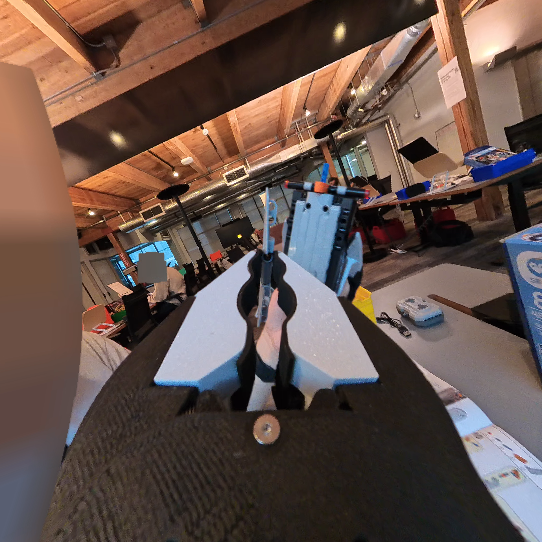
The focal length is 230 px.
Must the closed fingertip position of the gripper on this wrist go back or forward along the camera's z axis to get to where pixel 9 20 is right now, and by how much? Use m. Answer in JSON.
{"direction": "forward", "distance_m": 1.770}

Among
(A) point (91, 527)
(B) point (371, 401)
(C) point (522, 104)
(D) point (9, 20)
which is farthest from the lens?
(C) point (522, 104)

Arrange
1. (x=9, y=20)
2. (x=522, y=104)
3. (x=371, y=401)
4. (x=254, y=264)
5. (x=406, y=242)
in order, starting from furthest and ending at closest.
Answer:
(x=522, y=104) > (x=406, y=242) > (x=9, y=20) > (x=254, y=264) > (x=371, y=401)

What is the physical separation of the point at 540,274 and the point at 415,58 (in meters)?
7.21

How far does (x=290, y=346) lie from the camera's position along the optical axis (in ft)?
0.24

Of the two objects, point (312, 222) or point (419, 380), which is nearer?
point (419, 380)

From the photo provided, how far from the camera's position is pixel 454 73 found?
254.9 centimetres

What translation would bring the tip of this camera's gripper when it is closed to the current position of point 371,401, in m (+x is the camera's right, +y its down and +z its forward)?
(0.028, 0.047, -0.094)

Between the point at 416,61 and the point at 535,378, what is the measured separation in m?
7.08

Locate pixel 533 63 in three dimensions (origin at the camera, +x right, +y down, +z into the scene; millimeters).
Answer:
(5086, -4005, 4398)

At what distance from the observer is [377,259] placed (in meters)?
3.23

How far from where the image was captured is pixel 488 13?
13.529 feet

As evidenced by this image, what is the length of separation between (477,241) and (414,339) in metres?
2.83

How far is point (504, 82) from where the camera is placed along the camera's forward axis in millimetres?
4322

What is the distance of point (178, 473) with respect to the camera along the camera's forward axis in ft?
0.14

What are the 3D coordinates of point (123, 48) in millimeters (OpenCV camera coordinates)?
(-1560, -2351, 2405)

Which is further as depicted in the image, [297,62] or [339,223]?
[297,62]

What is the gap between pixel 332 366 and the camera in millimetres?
68

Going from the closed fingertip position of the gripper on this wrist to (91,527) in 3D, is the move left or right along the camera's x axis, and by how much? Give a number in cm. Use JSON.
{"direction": "left", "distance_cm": 2.8}

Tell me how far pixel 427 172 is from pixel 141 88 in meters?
3.15

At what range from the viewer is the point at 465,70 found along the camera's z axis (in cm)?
250.5

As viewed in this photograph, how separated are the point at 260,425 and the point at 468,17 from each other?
23.520ft

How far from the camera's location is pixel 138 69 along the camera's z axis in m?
2.42

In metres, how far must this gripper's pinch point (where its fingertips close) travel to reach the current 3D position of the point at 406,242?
3.87

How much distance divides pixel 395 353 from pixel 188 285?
12.185 feet

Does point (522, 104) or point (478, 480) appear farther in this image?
point (522, 104)

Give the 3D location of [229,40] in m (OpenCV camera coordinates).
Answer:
(-0.441, -2.442, 2.406)
